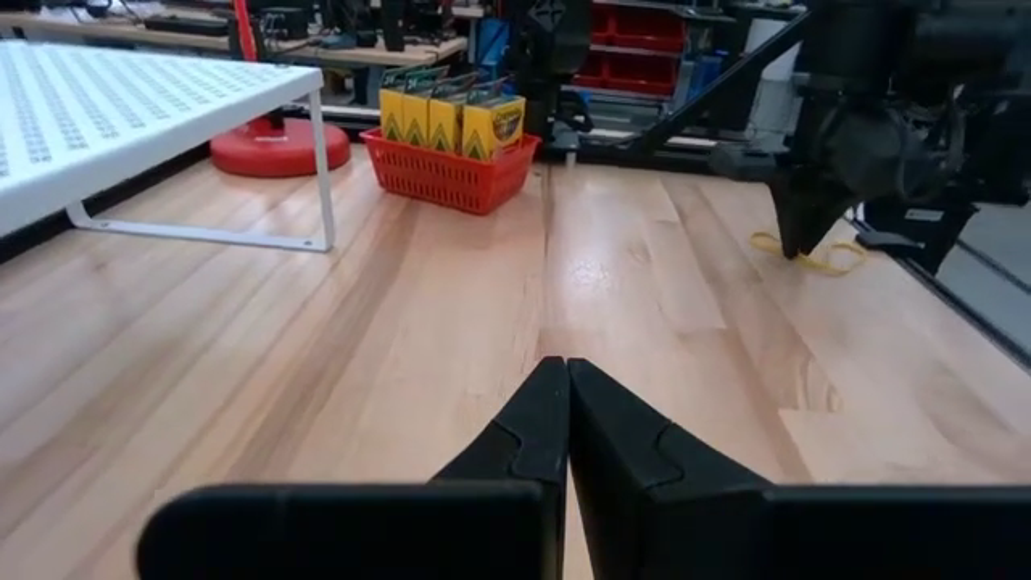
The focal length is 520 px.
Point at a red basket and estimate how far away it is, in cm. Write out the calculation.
Location: (456, 182)
Edges: (374, 170), (525, 176)
Size in the image = sqrt((525 - 374)^2 + (176 - 170)^2) = 151 px
Real size ≈ 15.5 cm
Distance from the camera = focal length * real size / size in the image = 520 * 15.5 / 151 = 53.4 cm
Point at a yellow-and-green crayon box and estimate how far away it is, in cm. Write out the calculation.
Location: (492, 118)
Edges: (493, 99), (493, 158)
Size in the image = 158 - 99 = 59 px
Real size ≈ 5.4 cm
Distance from the camera = focal length * real size / size in the image = 520 * 5.4 / 59 = 47.6 cm
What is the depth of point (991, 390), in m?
0.329
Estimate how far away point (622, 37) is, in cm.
349.6
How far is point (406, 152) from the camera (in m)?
0.501
